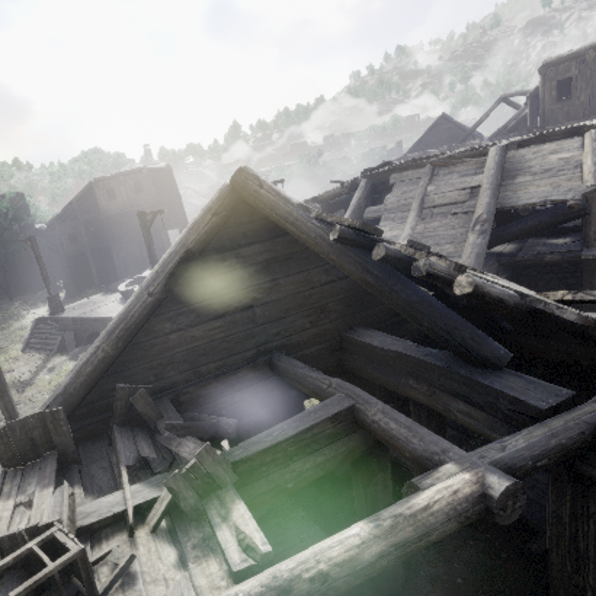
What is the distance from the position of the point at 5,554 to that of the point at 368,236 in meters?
5.72

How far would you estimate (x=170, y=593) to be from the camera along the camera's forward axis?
3.71 metres

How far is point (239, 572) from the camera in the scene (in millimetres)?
3704

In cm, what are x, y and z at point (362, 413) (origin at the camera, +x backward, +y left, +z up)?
(-598, -79, -149)

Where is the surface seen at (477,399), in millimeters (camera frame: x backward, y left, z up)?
(-6400, -2301, -1354)

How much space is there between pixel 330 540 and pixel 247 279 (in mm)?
4895

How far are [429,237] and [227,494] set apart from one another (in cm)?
1203

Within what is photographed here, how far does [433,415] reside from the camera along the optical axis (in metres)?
7.55

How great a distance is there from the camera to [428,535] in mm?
4057

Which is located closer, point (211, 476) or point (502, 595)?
point (211, 476)

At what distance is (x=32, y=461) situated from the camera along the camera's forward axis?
19.2 ft

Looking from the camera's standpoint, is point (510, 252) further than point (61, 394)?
Yes

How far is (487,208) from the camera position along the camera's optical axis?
1453 centimetres

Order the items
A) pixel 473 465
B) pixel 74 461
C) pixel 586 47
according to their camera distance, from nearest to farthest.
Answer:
pixel 473 465 < pixel 74 461 < pixel 586 47

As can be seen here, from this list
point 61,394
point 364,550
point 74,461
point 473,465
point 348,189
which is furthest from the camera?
point 348,189

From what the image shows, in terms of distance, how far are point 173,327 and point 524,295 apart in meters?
4.93

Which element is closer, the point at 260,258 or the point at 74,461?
the point at 74,461

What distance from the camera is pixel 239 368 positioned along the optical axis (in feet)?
26.1

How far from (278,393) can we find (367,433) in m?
2.53

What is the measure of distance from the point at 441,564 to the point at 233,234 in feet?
21.0

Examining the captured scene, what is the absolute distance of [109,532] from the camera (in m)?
4.60

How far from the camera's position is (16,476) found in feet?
18.1

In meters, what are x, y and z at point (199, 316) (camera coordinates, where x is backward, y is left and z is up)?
(-7.66, 1.68, -0.32)
